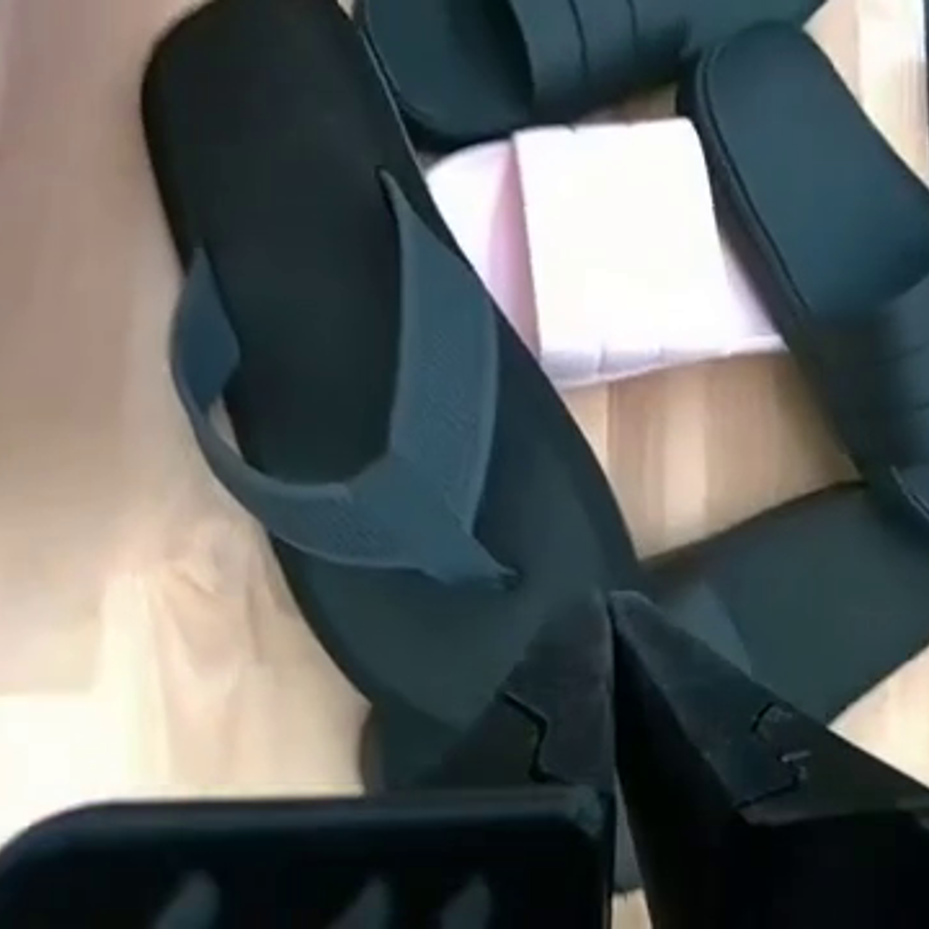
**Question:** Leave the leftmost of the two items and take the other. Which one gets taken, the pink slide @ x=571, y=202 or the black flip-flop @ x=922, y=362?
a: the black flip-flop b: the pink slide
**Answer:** a

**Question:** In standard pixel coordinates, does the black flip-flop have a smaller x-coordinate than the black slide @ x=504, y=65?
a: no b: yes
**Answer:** a

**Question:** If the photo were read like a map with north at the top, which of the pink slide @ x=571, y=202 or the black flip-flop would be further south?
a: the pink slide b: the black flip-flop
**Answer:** b

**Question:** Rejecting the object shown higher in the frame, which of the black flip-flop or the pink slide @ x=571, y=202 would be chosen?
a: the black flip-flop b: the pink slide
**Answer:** a

